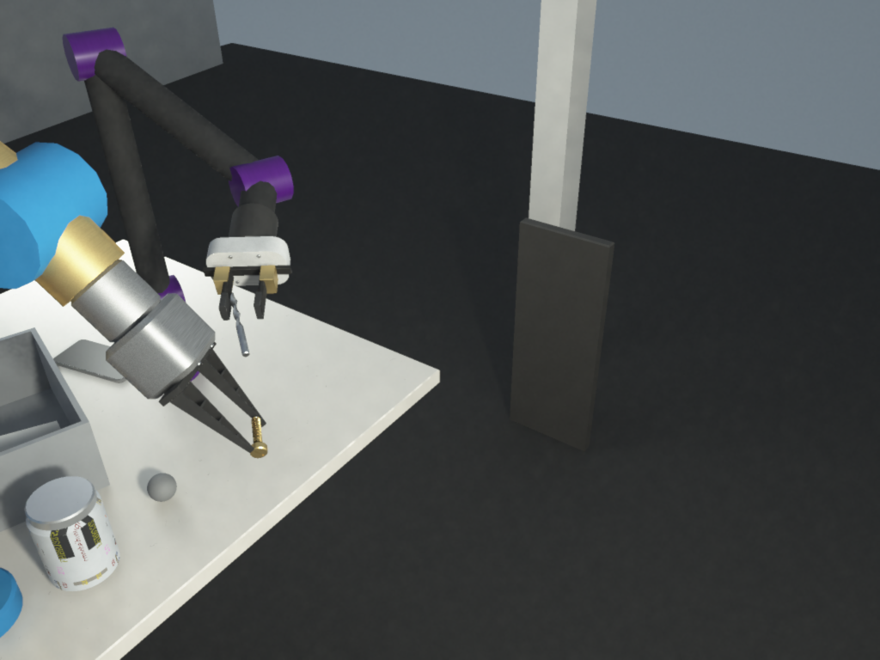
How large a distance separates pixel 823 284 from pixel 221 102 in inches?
158.84

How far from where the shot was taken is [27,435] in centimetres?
114.5

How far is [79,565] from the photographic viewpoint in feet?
3.18

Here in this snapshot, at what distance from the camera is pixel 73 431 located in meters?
1.08

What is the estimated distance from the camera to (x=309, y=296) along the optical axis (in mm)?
3268

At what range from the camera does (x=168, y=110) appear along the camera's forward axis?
106.3 cm

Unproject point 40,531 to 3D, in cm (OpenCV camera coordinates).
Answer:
(-47.5, 24.0, 93.6)

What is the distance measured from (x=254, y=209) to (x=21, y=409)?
2.013 feet

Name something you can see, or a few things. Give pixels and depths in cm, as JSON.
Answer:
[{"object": "jar", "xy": [72, 533], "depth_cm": 94.1}, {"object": "bolt", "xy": [257, 438], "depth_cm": 68.3}]

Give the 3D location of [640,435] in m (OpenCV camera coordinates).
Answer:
(0.644, 0.338, 2.525)

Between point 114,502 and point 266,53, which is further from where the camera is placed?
point 266,53

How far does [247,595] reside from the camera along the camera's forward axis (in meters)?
2.02

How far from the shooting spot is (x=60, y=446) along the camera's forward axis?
107.7cm

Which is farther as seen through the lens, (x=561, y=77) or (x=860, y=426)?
(x=860, y=426)

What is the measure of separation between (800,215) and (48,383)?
357.3 cm

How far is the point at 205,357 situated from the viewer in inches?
26.59

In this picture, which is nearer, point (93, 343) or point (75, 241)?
point (75, 241)

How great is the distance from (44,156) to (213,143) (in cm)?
46.3
